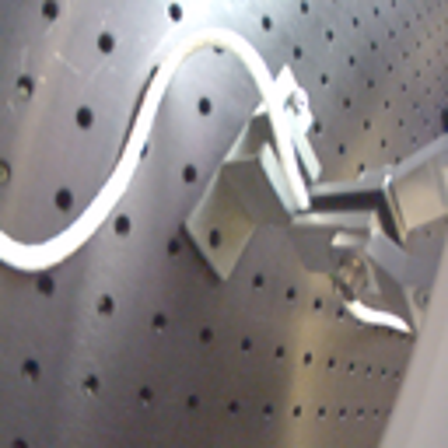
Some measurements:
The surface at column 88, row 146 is 0 mm above the table.
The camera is 137 mm above the table.
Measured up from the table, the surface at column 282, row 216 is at 25 mm.
